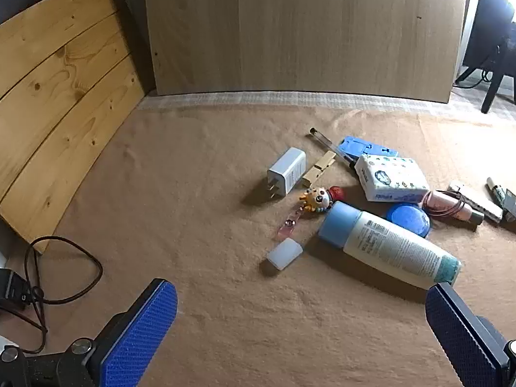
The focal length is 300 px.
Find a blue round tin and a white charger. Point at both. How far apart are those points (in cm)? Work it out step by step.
Blue round tin: pixel (409, 219), depth: about 30.9 cm
White charger: pixel (287, 170), depth: about 32.8 cm
Difference in the image plane: about 14.2 cm
Depth difference = 32.8 - 30.9 = 1.9 cm
Distance = sqrt(difference in the image plane^2 + depth difference^2) = sqrt(14.2^2 + 1.9^2) = 14.3 cm
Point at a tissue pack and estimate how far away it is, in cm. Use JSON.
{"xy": [391, 178], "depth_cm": 31.8}
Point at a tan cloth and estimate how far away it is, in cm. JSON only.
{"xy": [281, 374], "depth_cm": 21.9}
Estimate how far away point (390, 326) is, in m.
0.25
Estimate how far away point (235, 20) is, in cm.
43.6
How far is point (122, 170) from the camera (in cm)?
38.0
